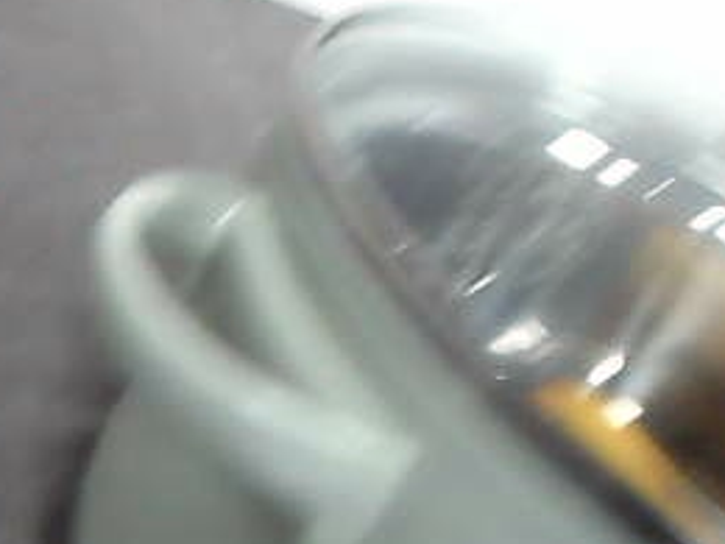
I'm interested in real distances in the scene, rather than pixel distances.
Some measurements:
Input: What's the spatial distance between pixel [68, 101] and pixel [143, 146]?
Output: 36 mm
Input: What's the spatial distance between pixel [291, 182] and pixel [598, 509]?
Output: 86 mm
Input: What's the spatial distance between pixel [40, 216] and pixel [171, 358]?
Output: 278 mm
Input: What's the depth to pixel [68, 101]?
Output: 537 mm
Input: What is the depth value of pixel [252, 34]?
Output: 712 mm
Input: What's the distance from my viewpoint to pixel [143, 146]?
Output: 536 mm
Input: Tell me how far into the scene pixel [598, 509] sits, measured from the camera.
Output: 176 mm
